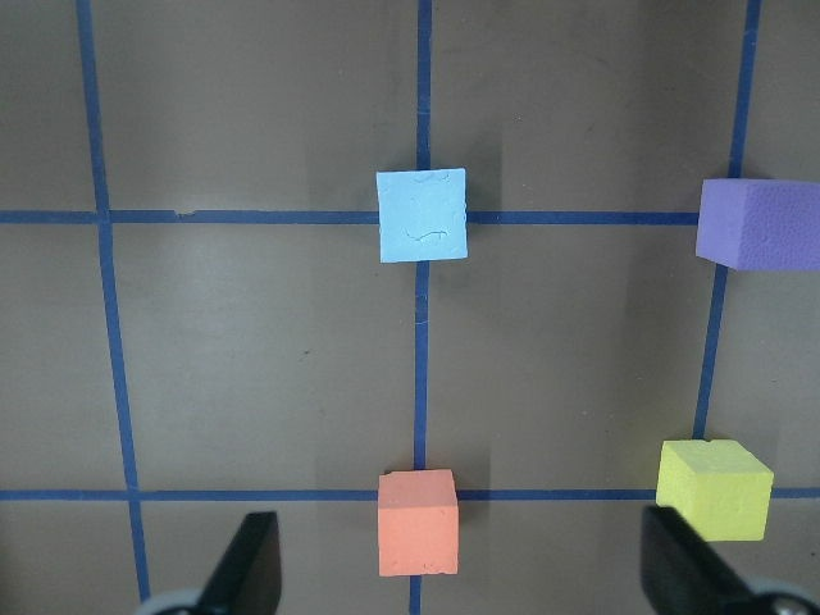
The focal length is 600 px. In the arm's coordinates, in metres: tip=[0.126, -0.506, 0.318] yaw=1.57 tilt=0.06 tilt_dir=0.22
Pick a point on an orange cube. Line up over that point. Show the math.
Orange cube: at (417, 500)
Where the gripper would land: (422, 310)
Offset right in the image: about -0.009 m
Offset up in the image: about -0.144 m
Image right, in the arm's axes = (cos(yaw), sin(yaw)) = (cos(1.57), sin(1.57)) = (0.001, 1.000)
Image up, in the arm's axes = (-sin(yaw), cos(yaw)) = (-1.000, 0.001)
Move = offset right * image right + offset up * image up = -0.009 * (0.001, 1.000) + (-0.144) * (-1.000, 0.001) = (0.144, -0.009) m
Goal = tip + move = (0.126, -0.506) + (0.144, -0.009) = (0.270, -0.515) m
Length of the move = sqrt(0.144^2 + (-0.009)^2) = 0.144 m
Already lined up (within 0.02 m)? 0.144 >= 0.02, so no
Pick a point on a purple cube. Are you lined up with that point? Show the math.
Purple cube: at (759, 224)
Where the gripper would land: (422, 310)
Offset right in the image: about 0.227 m
Offset up in the image: about 0.064 m
Image right, in the arm's axes = (cos(yaw), sin(yaw)) = (cos(1.57), sin(1.57)) = (0.001, 1.000)
Image up, in the arm's axes = (-sin(yaw), cos(yaw)) = (-1.000, 0.001)
Move = offset right * image right + offset up * image up = 0.227 * (0.001, 1.000) + 0.064 * (-1.000, 0.001) = (-0.064, 0.227) m
Goal = tip + move = (0.126, -0.506) + (-0.064, 0.227) = (0.062, -0.279) m
Length of the move = sqrt((-0.064)^2 + 0.227^2) = 0.236 m
Lined up (within 0.02 m)? 0.236 >= 0.02, so no
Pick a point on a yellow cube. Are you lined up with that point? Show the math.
Yellow cube: at (715, 483)
Where the gripper would land: (422, 310)
Offset right in the image: about 0.219 m
Offset up in the image: about -0.132 m
Image right, in the arm's axes = (cos(yaw), sin(yaw)) = (cos(1.57), sin(1.57)) = (0.001, 1.000)
Image up, in the arm's axes = (-sin(yaw), cos(yaw)) = (-1.000, 0.001)
Move = offset right * image right + offset up * image up = 0.219 * (0.001, 1.000) + (-0.132) * (-1.000, 0.001) = (0.132, 0.219) m
Goal = tip + move = (0.126, -0.506) + (0.132, 0.219) = (0.258, -0.287) m
Length of the move = sqrt(0.132^2 + 0.219^2) = 0.256 m
Lined up (within 0.02 m)? 0.256 >= 0.02, so no
